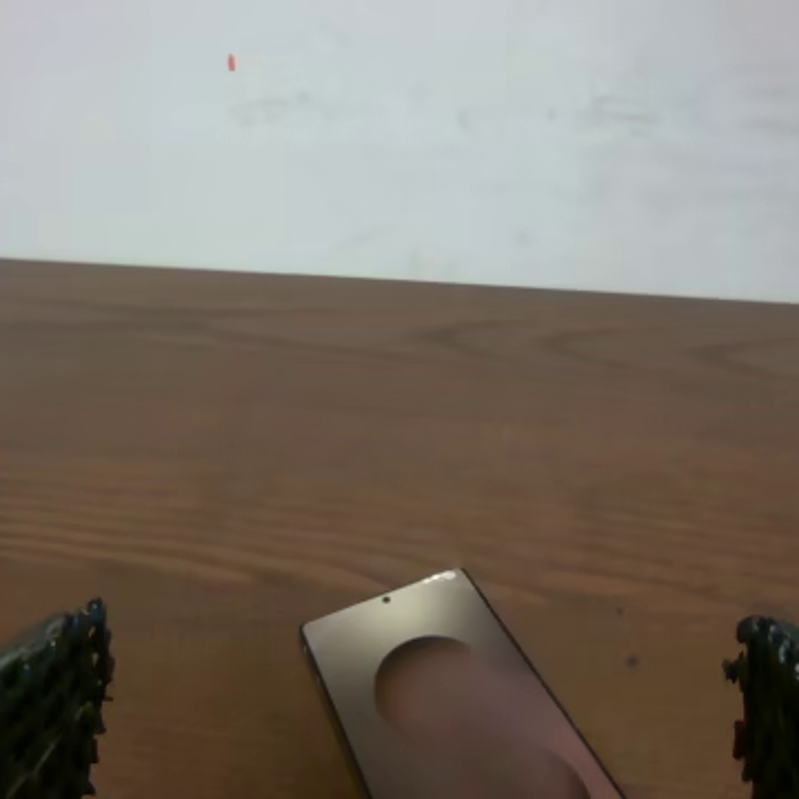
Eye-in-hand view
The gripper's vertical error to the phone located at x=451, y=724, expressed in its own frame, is 143 millimeters down.
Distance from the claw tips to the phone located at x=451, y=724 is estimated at 179 millimeters.
